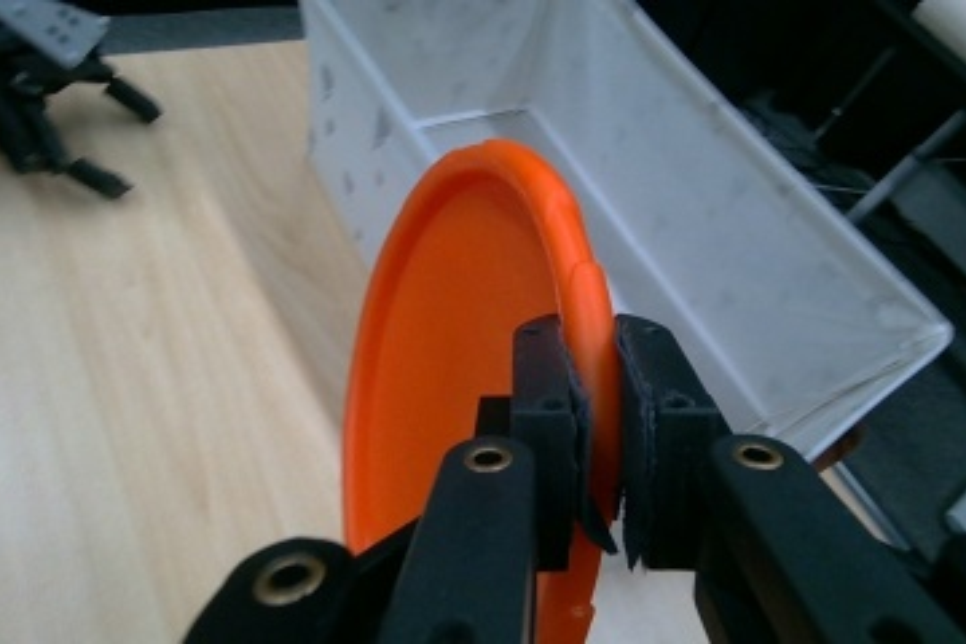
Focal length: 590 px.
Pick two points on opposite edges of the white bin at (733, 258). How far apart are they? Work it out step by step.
Actual span ≈ 50.5 cm
Edges: (310, 45), (948, 336)
Span in the image = √((948 − 310)² + (336 − 45)²) = 701 px
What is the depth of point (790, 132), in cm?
207.3
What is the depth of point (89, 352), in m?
0.42
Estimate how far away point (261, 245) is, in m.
0.50
